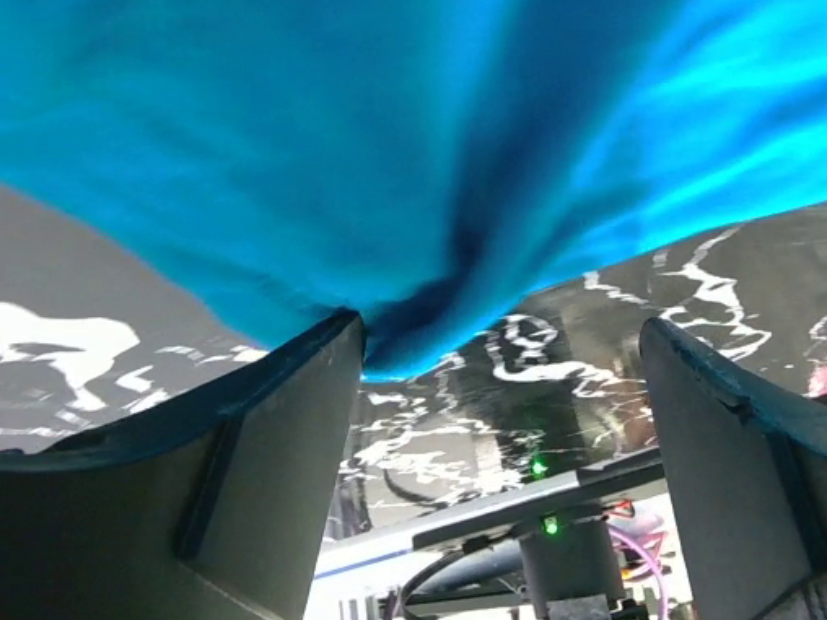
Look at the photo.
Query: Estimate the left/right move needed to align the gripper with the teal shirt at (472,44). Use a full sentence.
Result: For the fingers to line up with the teal shirt at (472,44), the hand should shift 0.3 cm left.
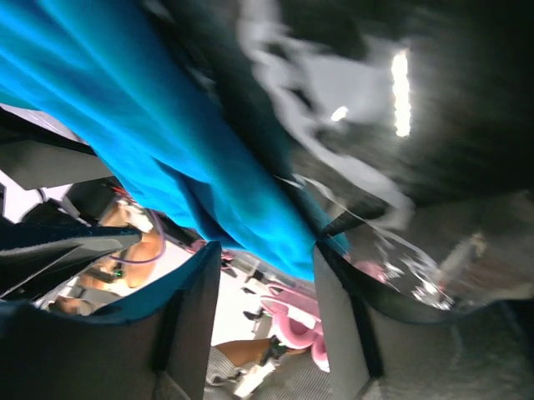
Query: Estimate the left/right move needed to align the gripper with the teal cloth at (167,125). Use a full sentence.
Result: For the fingers to line up with the teal cloth at (167,125), the hand should shift 2.1 cm left.
